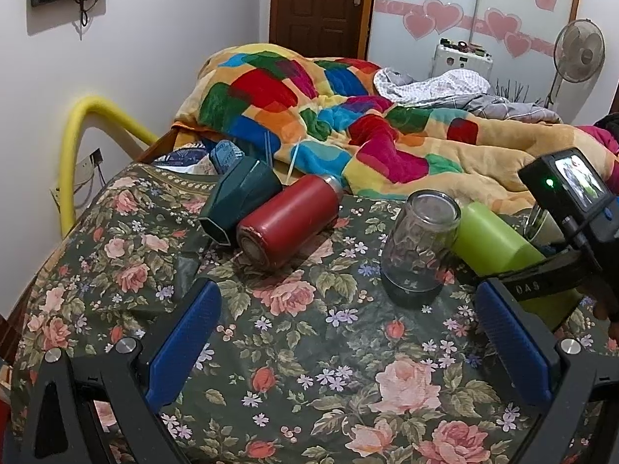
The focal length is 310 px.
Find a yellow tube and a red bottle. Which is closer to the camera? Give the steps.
Yellow tube: pixel (100, 106), depth: about 89.4 cm
Red bottle: pixel (291, 218), depth: about 29.3 cm
Depths: 29.3 < 89.4
Closer to the camera: red bottle
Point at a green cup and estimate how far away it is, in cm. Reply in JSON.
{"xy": [249, 182], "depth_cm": 31.0}
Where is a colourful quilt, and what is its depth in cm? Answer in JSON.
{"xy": [255, 95], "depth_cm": 68.1}
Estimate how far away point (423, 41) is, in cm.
189.0
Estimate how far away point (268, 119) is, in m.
0.647
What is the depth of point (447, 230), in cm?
25.3
